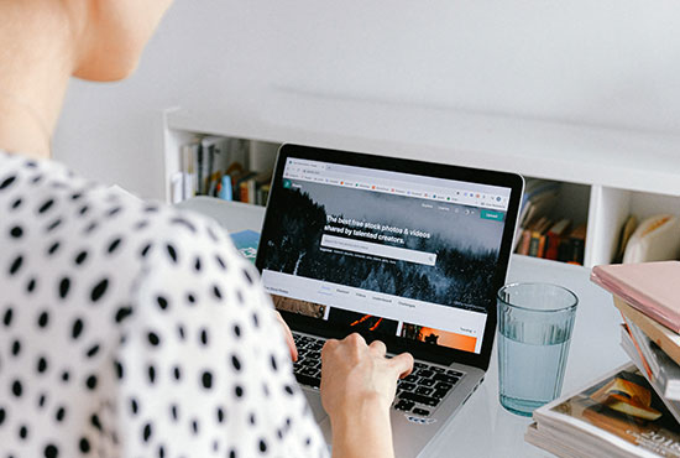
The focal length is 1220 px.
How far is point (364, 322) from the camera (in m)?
1.551
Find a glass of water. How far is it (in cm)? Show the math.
Pixel: (533, 343)
Opposite edges: (523, 415), (540, 284)
Size in the image = √((540 - 523)² + (415 - 284)²) = 132 px
Physical size ≈ 14.9 cm
Depth = focal length · physical size / size in the image = 1220 · 14.9 / 132 = 137.7 cm
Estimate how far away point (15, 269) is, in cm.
92.5
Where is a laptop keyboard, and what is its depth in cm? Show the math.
Pixel: (408, 388)
Opposite edges: (298, 359), (448, 393)
Size in the image = √((448 - 298)² + (393 - 359)²) = 154 px
Physical size ≈ 18.1 cm
Depth = focal length · physical size / size in the image = 1220 · 18.1 / 154 = 143.4 cm
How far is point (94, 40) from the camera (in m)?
1.165
